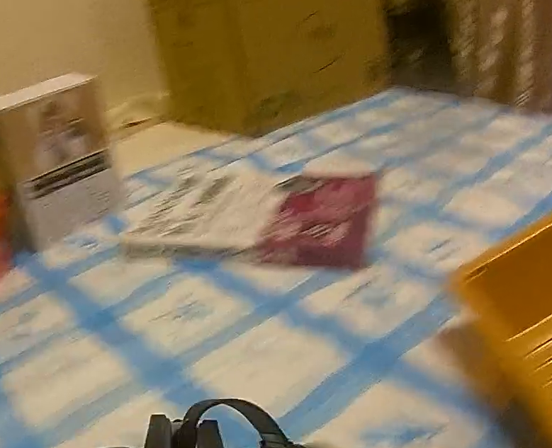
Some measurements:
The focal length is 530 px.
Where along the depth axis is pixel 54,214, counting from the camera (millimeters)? 577
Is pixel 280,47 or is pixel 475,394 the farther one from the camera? pixel 280,47
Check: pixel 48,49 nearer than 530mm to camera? No.
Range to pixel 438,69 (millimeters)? 1834
